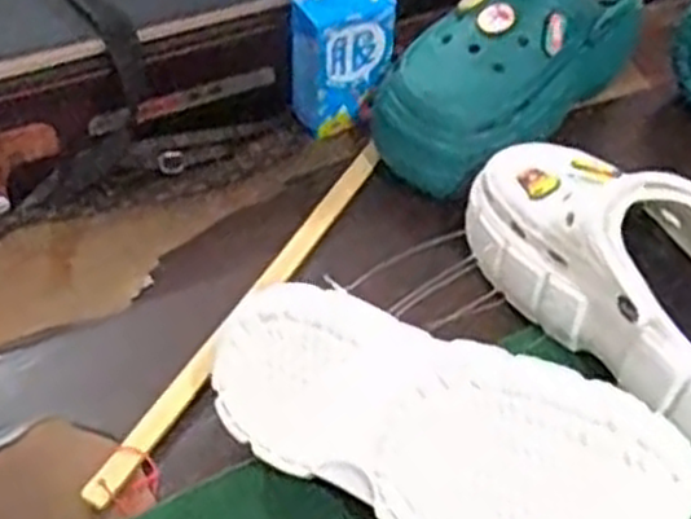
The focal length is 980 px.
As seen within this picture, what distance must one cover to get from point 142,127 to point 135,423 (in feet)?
0.795

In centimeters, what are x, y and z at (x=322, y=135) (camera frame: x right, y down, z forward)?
(-1.8, -9.5, 75.2)

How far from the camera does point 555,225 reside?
578mm

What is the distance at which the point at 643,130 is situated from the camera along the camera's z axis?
2.648 ft

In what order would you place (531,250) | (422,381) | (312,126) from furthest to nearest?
1. (312,126)
2. (531,250)
3. (422,381)

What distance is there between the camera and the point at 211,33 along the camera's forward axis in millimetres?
701

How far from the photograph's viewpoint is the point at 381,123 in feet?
2.335

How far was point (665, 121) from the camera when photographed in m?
0.799

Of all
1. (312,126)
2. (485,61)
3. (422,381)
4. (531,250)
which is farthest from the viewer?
(312,126)

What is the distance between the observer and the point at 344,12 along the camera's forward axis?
0.696 meters

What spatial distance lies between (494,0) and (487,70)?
0.062m

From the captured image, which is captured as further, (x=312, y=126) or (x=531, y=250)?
(x=312, y=126)

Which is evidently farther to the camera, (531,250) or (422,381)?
(531,250)

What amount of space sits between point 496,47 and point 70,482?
396 mm

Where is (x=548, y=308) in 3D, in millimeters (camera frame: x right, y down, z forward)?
(121, 30, 603)

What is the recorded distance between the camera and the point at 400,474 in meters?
0.482

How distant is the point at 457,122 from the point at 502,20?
7.4cm

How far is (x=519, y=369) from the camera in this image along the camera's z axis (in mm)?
476

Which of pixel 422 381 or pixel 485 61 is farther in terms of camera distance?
pixel 485 61

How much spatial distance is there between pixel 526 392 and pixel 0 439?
30.3 centimetres

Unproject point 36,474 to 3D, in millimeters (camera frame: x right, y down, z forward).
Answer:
(-173, 121, 538)

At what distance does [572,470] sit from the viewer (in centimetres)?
45.5

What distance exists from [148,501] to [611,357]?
0.269 m
